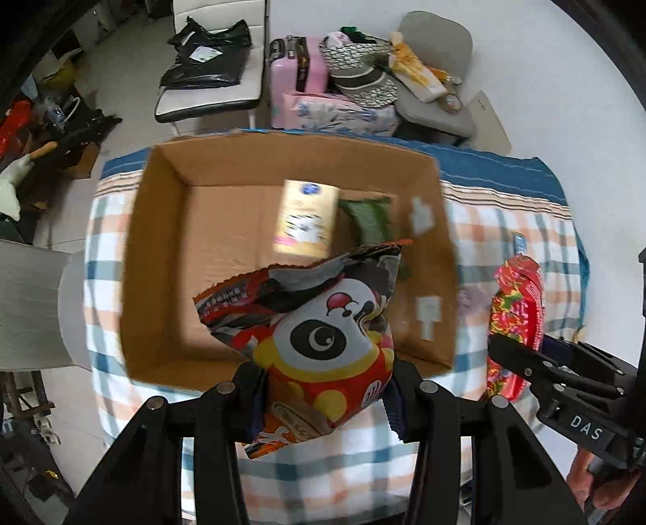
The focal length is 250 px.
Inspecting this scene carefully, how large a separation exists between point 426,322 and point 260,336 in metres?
0.232

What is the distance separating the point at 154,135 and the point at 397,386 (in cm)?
150.7

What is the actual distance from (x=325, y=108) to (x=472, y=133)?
637 mm

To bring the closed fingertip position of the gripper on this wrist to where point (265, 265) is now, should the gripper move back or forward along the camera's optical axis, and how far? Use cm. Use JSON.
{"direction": "forward", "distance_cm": 16.7}

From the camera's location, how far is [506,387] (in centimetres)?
11.9

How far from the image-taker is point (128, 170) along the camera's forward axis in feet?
0.929

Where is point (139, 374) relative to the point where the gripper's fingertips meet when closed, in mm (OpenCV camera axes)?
(-174, 63, 44)

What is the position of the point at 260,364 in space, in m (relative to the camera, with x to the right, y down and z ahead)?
(-0.023, 0.034, 0.087)

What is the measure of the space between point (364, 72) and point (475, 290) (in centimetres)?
81.6

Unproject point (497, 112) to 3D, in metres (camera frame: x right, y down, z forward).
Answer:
(0.700, -0.638, 0.658)

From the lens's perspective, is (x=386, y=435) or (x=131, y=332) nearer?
(x=131, y=332)

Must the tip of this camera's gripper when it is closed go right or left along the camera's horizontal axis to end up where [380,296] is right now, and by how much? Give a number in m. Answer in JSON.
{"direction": "right", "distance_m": 0.022}

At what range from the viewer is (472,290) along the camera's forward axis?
0.318 meters

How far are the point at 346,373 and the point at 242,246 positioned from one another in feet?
0.831

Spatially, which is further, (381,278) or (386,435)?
(386,435)

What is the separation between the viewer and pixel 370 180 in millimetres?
308

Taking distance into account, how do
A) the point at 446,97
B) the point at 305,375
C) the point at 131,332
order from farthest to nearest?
the point at 446,97
the point at 131,332
the point at 305,375

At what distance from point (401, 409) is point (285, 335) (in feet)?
0.158

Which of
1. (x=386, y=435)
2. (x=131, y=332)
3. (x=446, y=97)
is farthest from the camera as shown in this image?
(x=446, y=97)

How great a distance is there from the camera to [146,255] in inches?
8.54

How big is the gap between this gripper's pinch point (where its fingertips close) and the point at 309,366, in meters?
0.051

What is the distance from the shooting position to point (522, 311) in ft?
0.370

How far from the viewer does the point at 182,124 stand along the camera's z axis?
3.252 feet

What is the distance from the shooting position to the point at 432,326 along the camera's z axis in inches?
10.08

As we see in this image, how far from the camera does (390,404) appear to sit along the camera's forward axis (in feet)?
0.276

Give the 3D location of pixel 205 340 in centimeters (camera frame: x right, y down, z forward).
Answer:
(-14.3, 8.3, 27.3)

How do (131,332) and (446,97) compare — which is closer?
(131,332)
